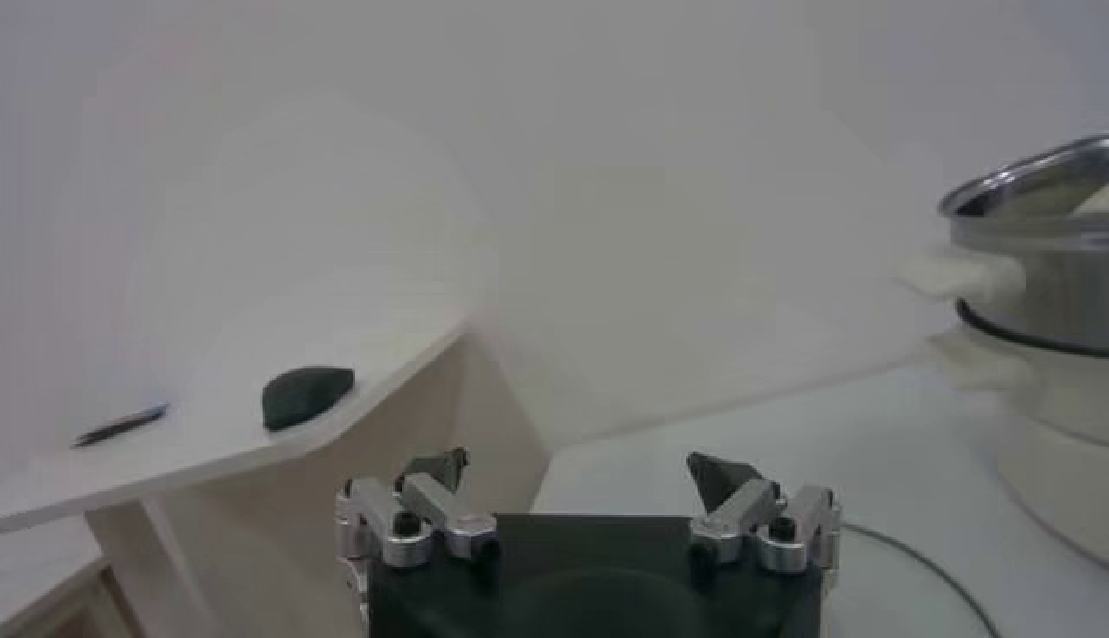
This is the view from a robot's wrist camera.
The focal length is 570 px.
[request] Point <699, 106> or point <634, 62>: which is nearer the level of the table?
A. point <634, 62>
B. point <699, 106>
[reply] B
